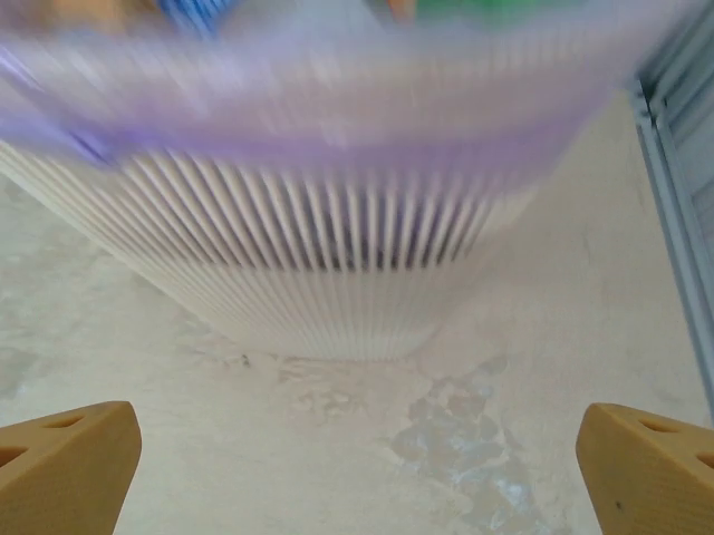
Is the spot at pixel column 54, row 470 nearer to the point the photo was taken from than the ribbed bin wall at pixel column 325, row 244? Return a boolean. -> true
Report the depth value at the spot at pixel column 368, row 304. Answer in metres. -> Around 0.218 m.
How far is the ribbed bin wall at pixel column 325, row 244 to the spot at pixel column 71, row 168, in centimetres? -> roughly 7.9 cm
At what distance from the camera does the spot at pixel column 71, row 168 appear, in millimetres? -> Around 118 mm.
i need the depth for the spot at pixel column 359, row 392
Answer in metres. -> Approximately 0.345 m.
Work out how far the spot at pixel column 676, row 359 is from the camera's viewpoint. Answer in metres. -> I'd say 0.349 m.
